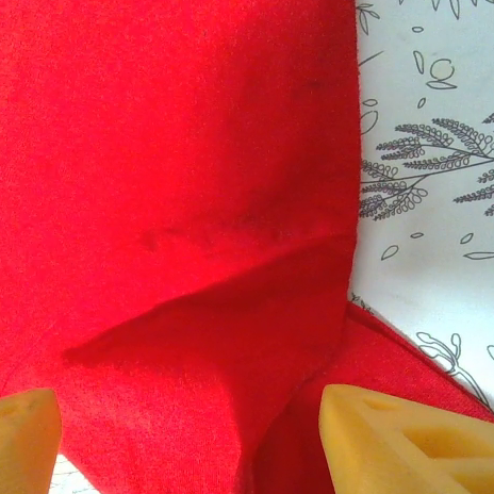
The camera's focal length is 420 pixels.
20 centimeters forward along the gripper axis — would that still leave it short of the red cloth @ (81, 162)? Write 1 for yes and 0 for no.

0

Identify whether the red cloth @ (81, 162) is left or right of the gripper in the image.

left

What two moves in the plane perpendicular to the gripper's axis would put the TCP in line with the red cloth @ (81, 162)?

left by 4.5 centimeters / up by 3.0 centimeters

